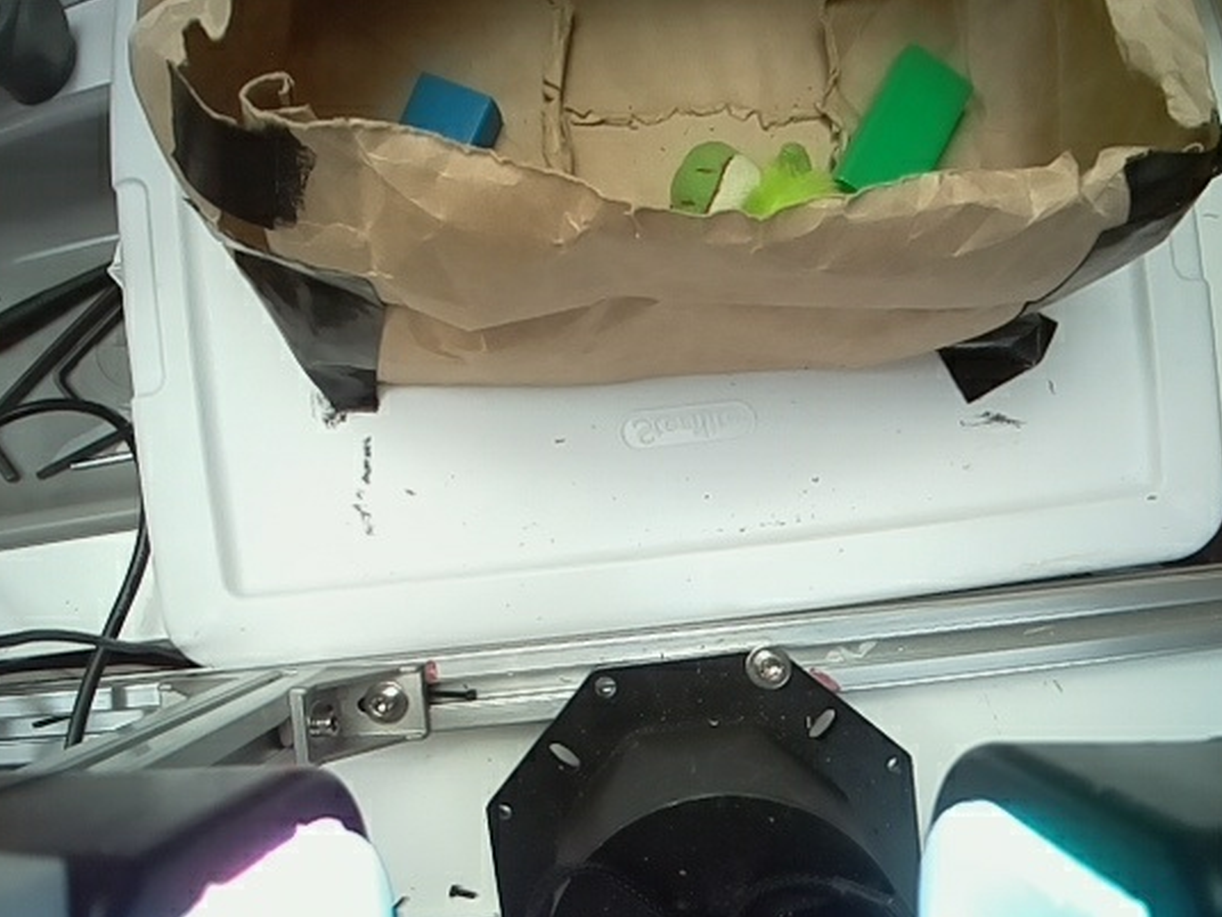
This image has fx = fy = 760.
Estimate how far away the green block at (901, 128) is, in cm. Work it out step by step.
Actual span ≈ 3.1 cm
Edges: (869, 111), (943, 151)
Span in the image = √((943 − 869)² + (151 − 111)²) = 84 px
Depth = focal length × actual span ÷ span in the image = 760 × 3.1 ÷ 84 = 28.0 cm
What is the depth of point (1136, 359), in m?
0.285
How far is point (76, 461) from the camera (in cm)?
27.2
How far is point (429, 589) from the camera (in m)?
0.274
